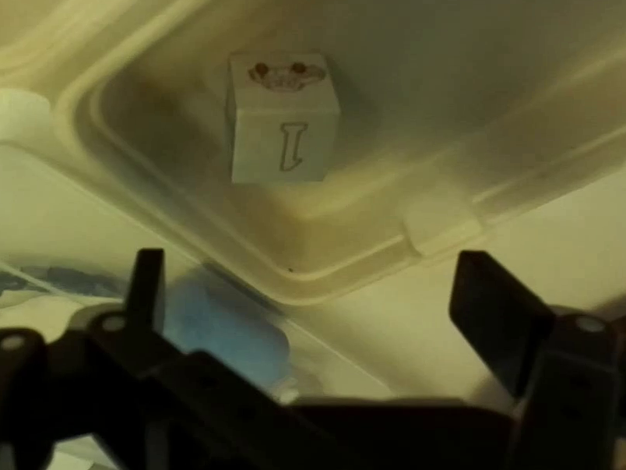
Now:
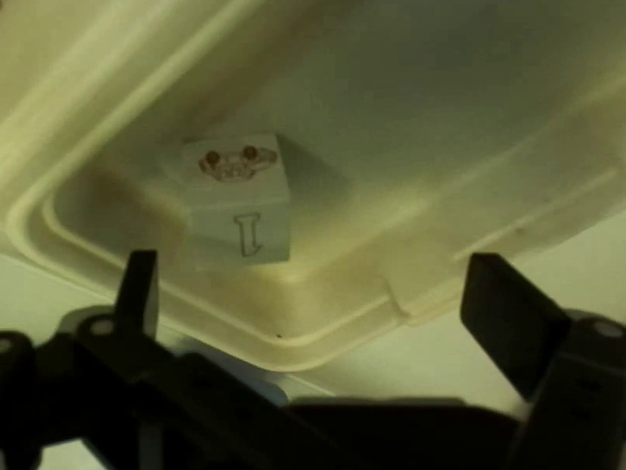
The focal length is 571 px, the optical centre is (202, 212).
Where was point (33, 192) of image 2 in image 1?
[93, 72]
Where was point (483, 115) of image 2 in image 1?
[520, 59]
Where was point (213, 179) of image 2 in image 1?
[263, 87]
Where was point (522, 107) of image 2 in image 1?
[557, 54]
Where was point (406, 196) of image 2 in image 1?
[433, 138]
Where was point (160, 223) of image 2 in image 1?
[194, 139]
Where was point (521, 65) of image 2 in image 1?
[565, 9]
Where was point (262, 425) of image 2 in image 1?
on the gripper
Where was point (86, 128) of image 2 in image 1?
[161, 6]
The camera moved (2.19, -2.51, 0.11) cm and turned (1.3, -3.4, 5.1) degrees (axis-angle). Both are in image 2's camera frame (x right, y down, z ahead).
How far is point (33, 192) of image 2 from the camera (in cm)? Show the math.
In image 1: (93, 72)
Lens distortion: small
With the camera's turn undone = (93, 72) rotated by (-1.3, 3.4, -5.1) degrees = (117, 96)
Shift in y = 96 - 192 = -96 px
Pixels from centre = 96 - 212 = -116 px
Depth = (focal length * move down - pixels from centre * move ahead) / shift = (571 * (-2.51) - (-116) * 0.11) / (-96) = (-1433.21 - (-12.76)) / (-96) = -1420.45 / (-96) = 14.8 cm
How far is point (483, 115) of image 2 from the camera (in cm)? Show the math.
In image 1: (520, 59)
Lens distortion: small
With the camera's turn undone = (520, 59) rotated by (-1.3, 3.4, -5.1) degrees = (549, 38)
Shift in y = 38 - 115 = -77 px
Pixels from centre = 38 - 212 = -174 px
Depth = (focal length * move down - pixels from centre * move ahead) / shift = (571 * (-2.51) - (-174) * 0.11) / (-77) = (-1433.21 - (-19.14)) / (-77) = -1414.07 / (-77) = 18.4 cm
